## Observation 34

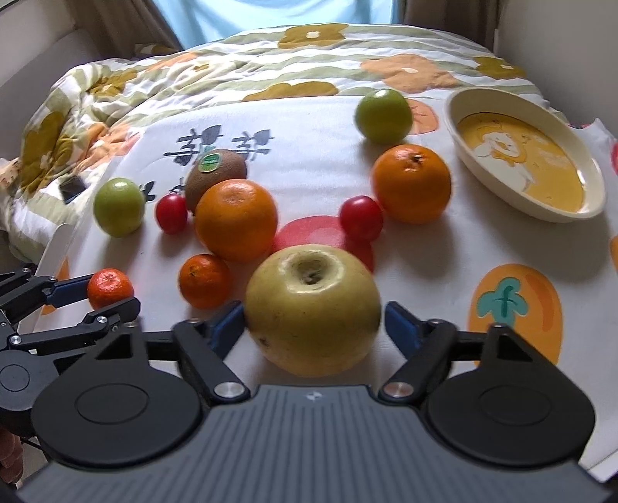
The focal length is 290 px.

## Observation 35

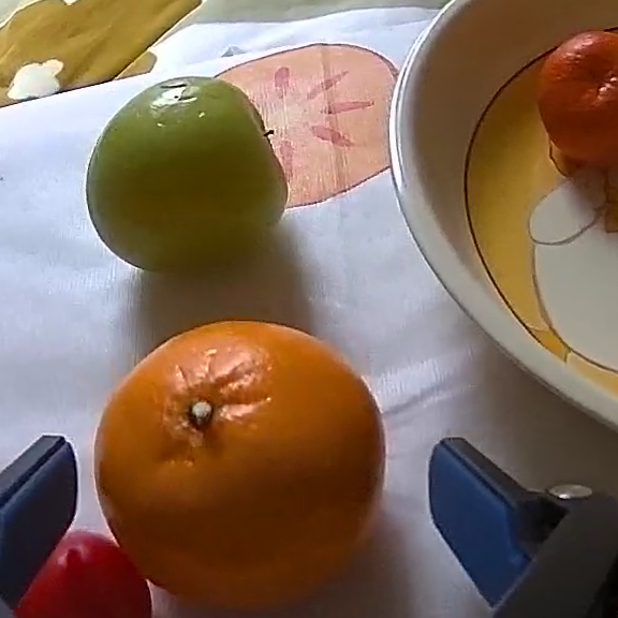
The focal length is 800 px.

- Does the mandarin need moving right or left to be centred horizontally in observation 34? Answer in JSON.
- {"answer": "right"}
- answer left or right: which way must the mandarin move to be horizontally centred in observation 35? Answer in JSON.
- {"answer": "left"}
